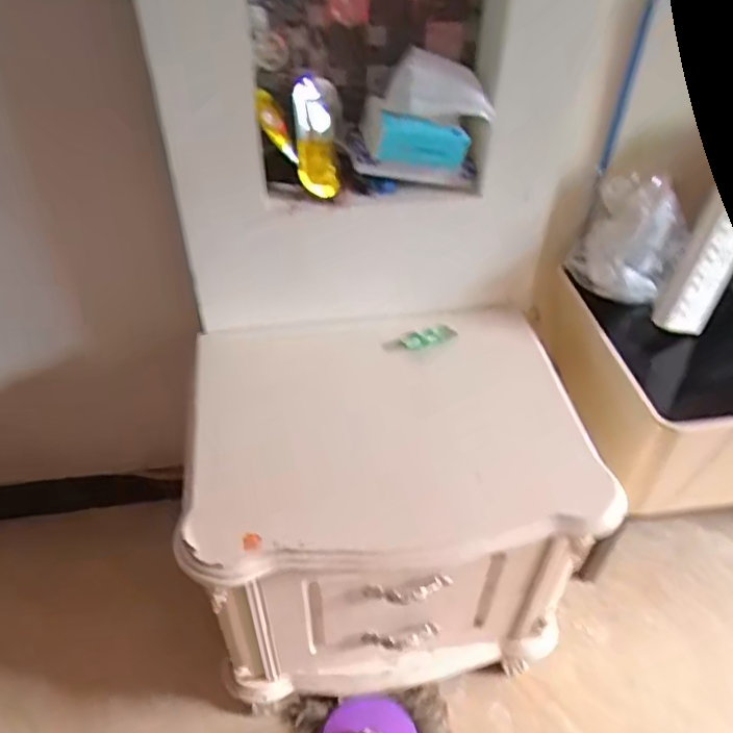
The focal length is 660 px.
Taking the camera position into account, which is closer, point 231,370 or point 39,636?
point 231,370

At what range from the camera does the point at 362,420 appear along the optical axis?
103.0cm

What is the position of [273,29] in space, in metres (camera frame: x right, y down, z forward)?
(-0.115, -0.417, 0.811)

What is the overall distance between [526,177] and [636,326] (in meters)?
0.302

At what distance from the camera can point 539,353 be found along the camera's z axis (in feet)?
3.092

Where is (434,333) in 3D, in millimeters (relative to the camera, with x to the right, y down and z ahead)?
(105, -50, 1009)

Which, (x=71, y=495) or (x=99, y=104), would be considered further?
(x=71, y=495)

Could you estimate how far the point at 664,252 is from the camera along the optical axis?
39.50 inches

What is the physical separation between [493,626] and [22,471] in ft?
2.908

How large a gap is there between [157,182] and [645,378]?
2.445ft

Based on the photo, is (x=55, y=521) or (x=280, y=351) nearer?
(x=280, y=351)

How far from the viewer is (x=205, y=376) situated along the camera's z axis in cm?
104.3

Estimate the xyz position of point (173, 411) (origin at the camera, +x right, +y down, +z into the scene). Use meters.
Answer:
(-0.362, 0.085, 1.228)

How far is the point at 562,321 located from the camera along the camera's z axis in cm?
118.3

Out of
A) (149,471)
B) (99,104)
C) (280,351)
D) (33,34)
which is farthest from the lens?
(149,471)

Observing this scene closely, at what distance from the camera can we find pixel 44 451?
121.2cm

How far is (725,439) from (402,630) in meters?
0.523

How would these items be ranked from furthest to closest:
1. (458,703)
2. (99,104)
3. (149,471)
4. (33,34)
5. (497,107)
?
(149,471)
(458,703)
(497,107)
(99,104)
(33,34)

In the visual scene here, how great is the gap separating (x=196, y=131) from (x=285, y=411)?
47.8cm

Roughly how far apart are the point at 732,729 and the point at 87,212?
1.234 metres

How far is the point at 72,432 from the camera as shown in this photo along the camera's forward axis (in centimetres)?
120.4

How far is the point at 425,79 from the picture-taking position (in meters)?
0.814

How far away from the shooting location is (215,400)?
1055 millimetres
